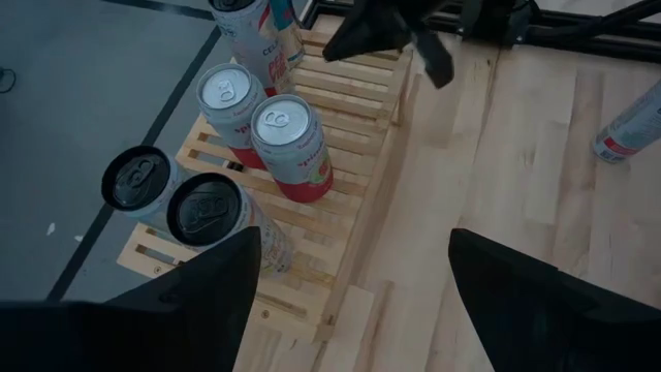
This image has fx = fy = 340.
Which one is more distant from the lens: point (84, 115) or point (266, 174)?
point (84, 115)
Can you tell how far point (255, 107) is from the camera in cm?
32.1 centimeters
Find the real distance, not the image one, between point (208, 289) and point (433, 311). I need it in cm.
47.1 centimeters
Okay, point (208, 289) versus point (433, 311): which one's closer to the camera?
point (208, 289)
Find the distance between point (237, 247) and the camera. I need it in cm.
8.8 centimeters
